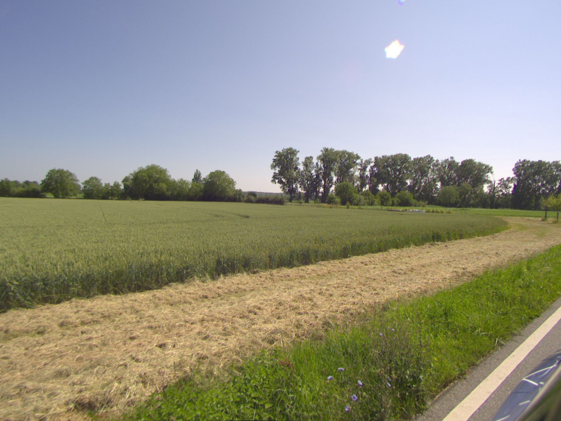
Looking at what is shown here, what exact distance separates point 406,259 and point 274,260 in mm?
4534

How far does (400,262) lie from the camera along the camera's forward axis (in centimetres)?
1141

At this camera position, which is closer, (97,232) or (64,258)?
(64,258)

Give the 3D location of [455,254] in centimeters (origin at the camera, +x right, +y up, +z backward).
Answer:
(649, -156, -1351)

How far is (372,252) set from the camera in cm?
1368

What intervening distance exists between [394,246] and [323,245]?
482cm

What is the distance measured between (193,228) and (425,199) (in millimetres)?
65253

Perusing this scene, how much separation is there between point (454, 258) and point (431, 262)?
167cm

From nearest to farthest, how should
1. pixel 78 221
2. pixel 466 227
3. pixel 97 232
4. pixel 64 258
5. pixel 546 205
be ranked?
pixel 64 258 < pixel 97 232 < pixel 78 221 < pixel 466 227 < pixel 546 205

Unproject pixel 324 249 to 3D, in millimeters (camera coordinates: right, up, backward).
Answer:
(1467, -1284, -11982)

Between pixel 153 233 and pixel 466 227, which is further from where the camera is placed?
pixel 466 227

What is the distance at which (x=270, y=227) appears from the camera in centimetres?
1857

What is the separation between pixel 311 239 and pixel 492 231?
1952 cm

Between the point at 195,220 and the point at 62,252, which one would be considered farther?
the point at 195,220

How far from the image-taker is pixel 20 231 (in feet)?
46.4

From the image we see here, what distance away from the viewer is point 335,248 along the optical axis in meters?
12.7

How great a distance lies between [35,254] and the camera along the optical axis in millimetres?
7739

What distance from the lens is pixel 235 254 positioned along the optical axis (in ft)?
30.7

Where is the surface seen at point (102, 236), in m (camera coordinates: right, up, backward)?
(-6.83, -0.95, -12.87)

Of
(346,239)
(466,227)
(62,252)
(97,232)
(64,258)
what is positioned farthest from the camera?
(466,227)

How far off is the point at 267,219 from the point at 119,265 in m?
17.6

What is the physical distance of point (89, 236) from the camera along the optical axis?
12.6 metres

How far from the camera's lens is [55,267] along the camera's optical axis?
266 inches
